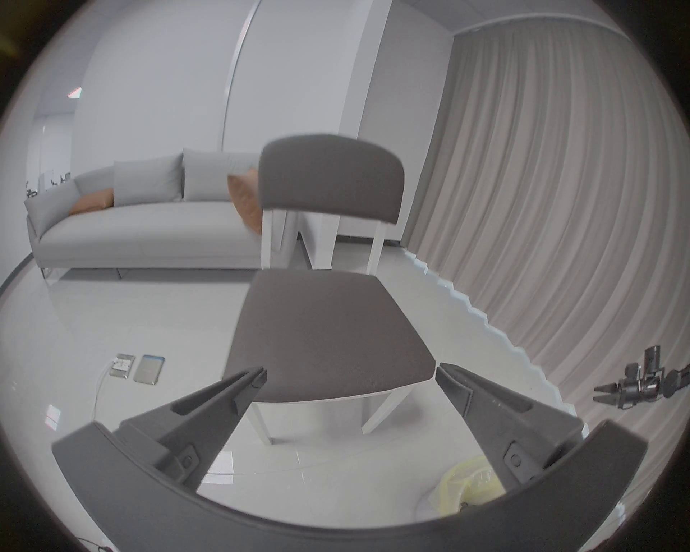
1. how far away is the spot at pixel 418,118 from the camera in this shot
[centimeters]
150.8
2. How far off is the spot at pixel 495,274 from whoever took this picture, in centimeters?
118.9
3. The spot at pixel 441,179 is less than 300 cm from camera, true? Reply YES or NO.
YES
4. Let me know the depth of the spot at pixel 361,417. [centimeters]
58.5
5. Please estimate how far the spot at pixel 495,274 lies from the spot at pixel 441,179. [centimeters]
109.1
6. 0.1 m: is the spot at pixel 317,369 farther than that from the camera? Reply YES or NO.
YES
